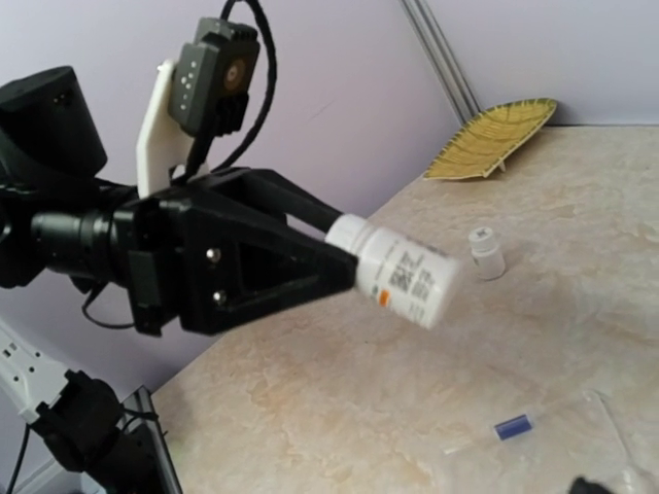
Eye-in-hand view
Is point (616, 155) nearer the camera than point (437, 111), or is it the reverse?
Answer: Going with point (616, 155).
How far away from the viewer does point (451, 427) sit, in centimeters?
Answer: It's roughly 40.6 cm from the lens.
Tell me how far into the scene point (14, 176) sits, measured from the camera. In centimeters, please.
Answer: Its depth is about 26.2 cm.
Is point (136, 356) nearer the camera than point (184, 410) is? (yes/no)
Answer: No
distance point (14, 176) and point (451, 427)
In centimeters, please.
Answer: approx 35.9 cm
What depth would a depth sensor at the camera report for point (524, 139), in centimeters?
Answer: Looks like 68.8 cm.
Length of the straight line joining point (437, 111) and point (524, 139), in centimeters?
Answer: I'd say 27.6 cm.
